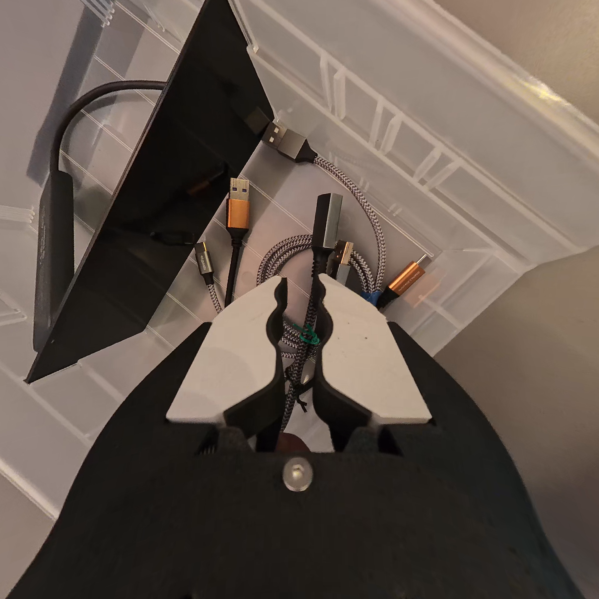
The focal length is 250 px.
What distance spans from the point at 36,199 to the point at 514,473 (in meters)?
0.317

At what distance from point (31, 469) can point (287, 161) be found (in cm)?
20.4

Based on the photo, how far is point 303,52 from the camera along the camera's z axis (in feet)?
0.280

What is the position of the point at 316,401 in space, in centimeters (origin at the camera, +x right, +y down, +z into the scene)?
(0.5, 3.0, 7.5)

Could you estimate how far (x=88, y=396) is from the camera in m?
0.146

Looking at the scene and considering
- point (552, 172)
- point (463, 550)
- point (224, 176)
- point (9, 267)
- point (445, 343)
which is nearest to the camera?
point (463, 550)

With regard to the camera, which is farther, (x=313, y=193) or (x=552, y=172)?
(x=313, y=193)

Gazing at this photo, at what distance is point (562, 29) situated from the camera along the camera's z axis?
12.4 centimetres

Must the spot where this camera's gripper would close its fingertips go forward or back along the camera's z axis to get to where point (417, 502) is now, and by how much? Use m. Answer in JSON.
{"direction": "back", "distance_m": 0.098}

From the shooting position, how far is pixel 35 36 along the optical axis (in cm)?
17.7

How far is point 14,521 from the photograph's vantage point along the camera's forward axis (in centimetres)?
36.9

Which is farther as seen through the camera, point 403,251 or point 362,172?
point 403,251

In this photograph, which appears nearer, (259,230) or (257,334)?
(257,334)

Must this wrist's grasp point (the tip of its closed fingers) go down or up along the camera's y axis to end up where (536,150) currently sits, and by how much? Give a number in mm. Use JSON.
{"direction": "up", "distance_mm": 24}

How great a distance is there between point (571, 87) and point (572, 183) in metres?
0.129

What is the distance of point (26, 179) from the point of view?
0.653 ft

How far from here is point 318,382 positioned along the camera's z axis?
0.073m

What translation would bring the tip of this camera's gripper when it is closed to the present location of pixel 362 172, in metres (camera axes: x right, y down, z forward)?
(0.033, -0.056, -0.010)

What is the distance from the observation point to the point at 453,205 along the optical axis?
102 mm

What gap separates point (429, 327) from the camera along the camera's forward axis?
0.116m

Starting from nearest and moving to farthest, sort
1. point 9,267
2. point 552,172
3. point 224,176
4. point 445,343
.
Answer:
point 552,172 → point 445,343 → point 224,176 → point 9,267

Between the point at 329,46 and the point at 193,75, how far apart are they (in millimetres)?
53

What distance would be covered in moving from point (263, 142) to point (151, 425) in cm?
15.9

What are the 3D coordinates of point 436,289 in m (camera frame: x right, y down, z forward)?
(0.068, -0.005, 0.124)

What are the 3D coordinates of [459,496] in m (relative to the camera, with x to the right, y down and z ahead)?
(0.029, 0.036, 0.046)

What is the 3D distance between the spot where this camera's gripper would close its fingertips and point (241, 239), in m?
0.055

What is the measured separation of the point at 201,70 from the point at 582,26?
0.184 m
